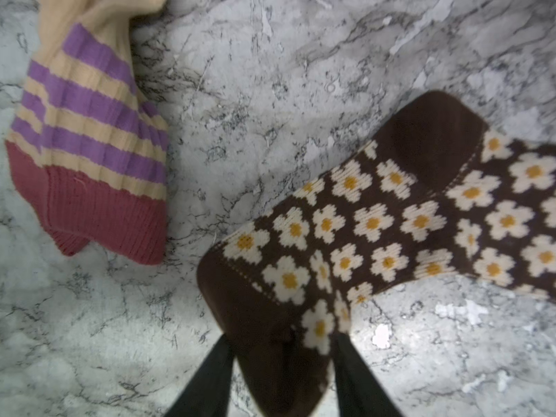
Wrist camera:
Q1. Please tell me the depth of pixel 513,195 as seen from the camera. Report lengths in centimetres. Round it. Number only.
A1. 12

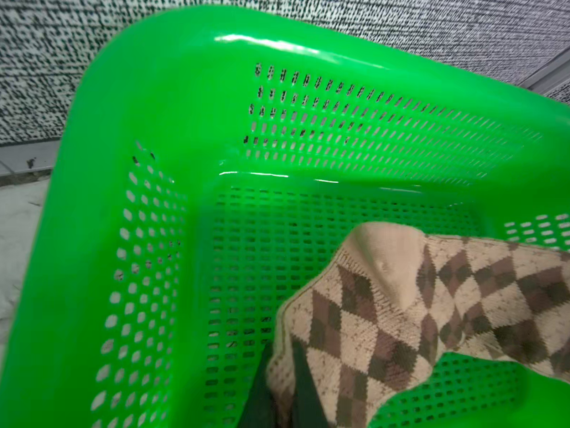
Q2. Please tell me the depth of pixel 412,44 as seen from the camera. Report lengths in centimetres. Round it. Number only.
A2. 25

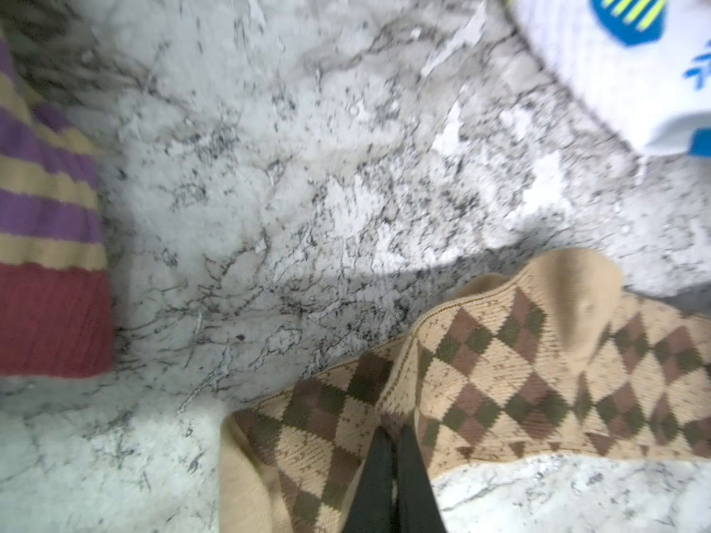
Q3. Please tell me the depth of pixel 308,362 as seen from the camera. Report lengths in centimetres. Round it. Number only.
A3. 15

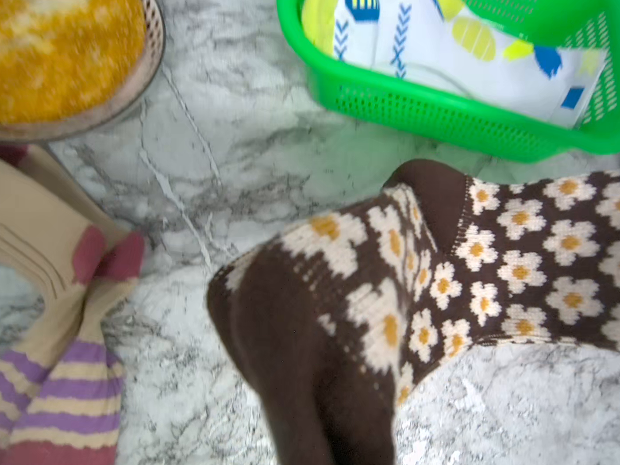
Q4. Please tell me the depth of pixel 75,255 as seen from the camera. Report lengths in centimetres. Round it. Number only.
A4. 24

